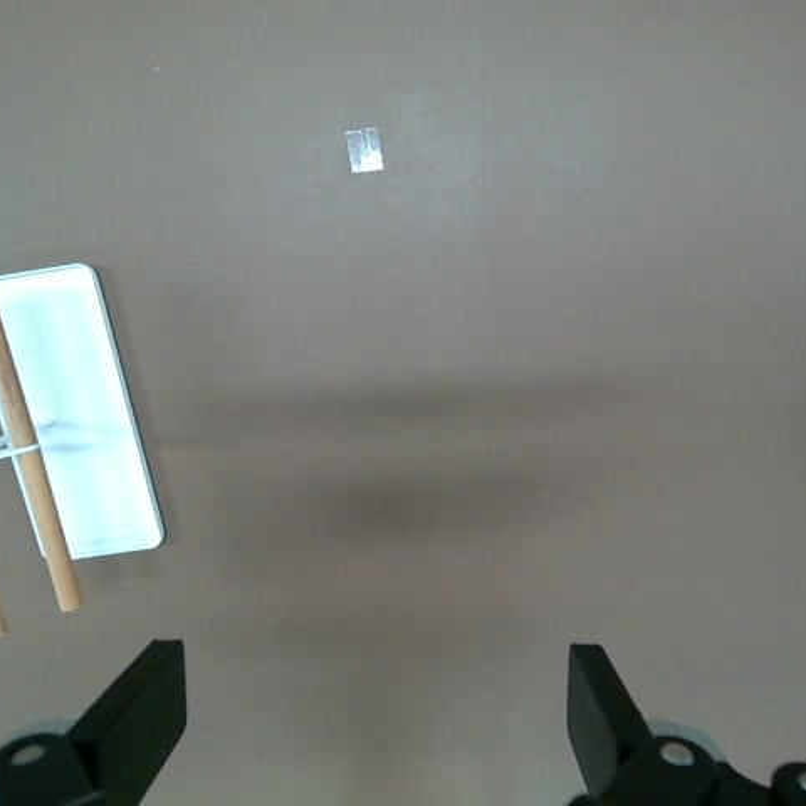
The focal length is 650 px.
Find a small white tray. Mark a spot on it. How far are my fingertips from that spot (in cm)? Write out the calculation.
Where the fingertips would meet: at (379, 656), depth ≈ 16.4 cm
Small white tray: at (54, 318), depth ≈ 51.0 cm
Forward = object depth - fingertip depth = 51.0 - 16.4 = 34.6 cm
Right of the fingertips ≈ -27.8 cm
Down from the fingertips ≈ -13.5 cm
Distance = sqrt(forward^2 + right^2 + down^2) = sqrt(34.6^2 + (-27.8)^2 + (-13.5)^2) = 46.4 cm
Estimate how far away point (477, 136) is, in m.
0.482
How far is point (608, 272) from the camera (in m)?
0.505
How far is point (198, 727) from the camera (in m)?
0.604
